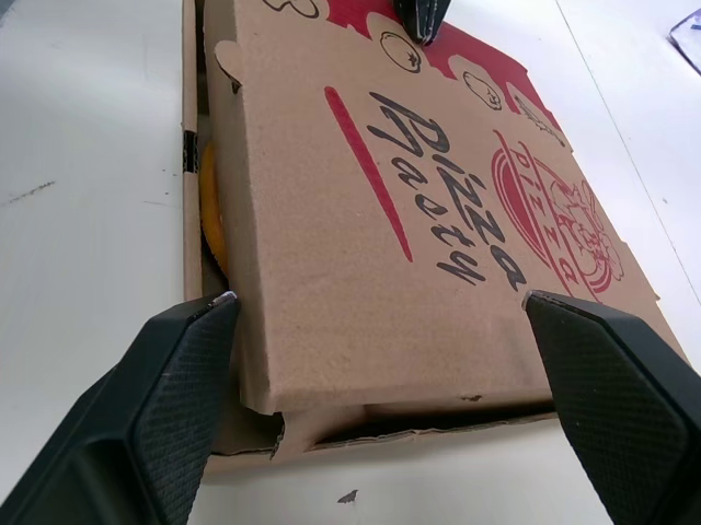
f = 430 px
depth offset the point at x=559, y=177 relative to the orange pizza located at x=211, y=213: 7.3 cm
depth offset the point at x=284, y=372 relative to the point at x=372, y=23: -9.1 cm
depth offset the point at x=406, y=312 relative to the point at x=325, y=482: -3.7 cm
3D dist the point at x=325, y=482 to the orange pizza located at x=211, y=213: 9.3 cm
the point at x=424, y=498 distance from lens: 14.8 cm
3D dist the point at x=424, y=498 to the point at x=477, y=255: 8.6 cm
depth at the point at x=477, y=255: 12.9 cm
